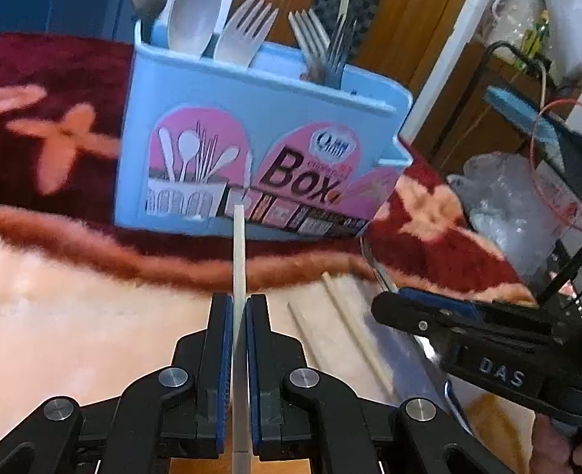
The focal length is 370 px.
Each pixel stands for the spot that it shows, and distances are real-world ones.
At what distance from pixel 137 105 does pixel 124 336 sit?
0.355ft

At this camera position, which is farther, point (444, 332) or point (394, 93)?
point (394, 93)

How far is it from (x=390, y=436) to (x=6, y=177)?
0.240m

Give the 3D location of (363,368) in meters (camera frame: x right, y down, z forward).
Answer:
(0.041, 0.072, 0.194)

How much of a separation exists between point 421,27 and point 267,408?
1.560m

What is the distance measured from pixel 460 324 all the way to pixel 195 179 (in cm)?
15.1

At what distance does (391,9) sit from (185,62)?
4.651ft

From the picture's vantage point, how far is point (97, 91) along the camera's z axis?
0.286 meters

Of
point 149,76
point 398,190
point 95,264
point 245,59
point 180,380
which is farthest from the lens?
point 398,190

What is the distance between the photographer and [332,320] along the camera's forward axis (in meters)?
0.209

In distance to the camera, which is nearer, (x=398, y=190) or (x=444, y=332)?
(x=444, y=332)

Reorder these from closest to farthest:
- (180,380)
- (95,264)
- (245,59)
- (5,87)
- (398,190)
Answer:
(180,380) < (95,264) < (245,59) < (5,87) < (398,190)

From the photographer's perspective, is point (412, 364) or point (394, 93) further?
point (394, 93)

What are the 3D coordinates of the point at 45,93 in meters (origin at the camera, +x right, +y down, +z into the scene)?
(-0.211, -0.123, 0.254)

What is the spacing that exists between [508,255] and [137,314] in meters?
0.484

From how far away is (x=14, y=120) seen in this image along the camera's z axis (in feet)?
0.701

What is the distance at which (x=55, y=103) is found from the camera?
0.249 metres

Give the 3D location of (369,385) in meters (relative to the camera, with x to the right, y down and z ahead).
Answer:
(0.044, 0.080, 0.188)

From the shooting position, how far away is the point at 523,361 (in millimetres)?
114

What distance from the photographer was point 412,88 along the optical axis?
1423mm

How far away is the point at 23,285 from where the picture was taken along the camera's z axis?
5.60 inches

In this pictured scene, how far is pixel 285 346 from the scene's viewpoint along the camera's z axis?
0.099 metres

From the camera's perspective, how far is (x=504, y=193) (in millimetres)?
508
